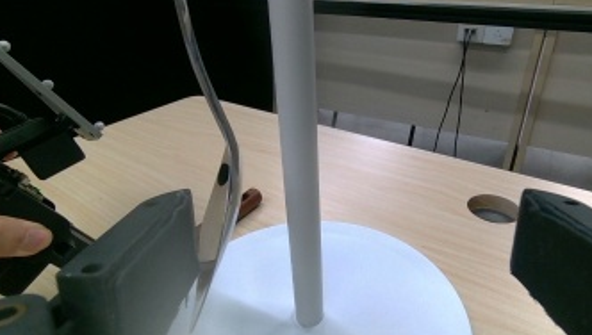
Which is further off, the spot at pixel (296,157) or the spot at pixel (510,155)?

spot at pixel (510,155)

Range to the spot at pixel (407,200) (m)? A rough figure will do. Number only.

0.38

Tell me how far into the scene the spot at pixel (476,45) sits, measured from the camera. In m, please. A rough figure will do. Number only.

1.29

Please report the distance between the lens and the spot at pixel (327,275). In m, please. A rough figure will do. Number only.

0.29

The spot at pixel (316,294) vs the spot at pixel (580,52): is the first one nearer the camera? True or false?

true

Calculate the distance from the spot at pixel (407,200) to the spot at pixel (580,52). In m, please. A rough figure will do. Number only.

1.14

